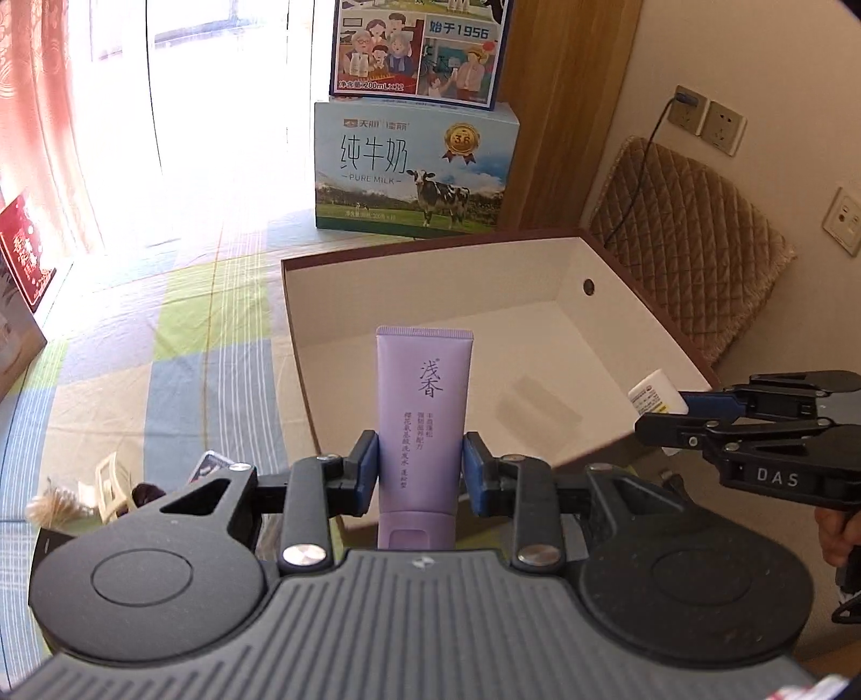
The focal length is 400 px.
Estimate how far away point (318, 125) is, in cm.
47.4
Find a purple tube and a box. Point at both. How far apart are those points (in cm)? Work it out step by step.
Purple tube: pixel (423, 365), depth ≈ 13.6 cm
Box: pixel (402, 168), depth ≈ 51.8 cm
Offset in the image plane ≈ 24.9 cm
Depth offset = 51.8 − 13.6 = 38.2 cm
Straight-line distance = √(offset in the image plane² + depth offset²) = √(24.9² + 38.2²) = 45.6 cm
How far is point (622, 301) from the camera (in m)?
0.404
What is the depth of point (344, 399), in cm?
38.5
